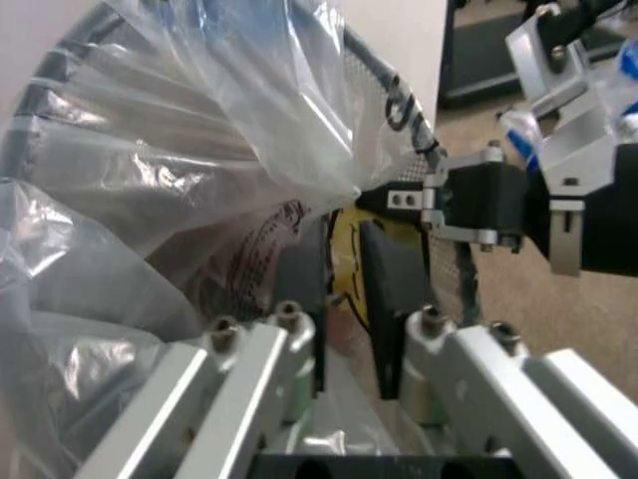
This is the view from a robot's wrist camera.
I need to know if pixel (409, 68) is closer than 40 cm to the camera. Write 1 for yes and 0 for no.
0
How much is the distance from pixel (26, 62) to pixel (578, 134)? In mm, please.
It comes to 465 mm.
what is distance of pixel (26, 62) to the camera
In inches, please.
Somewhere near 12.8 in.
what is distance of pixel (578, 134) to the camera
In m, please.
Roughly 0.155 m from the viewpoint.
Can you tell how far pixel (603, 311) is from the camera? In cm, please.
It's 53.2 cm away.
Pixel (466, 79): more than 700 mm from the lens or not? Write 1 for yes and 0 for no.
1
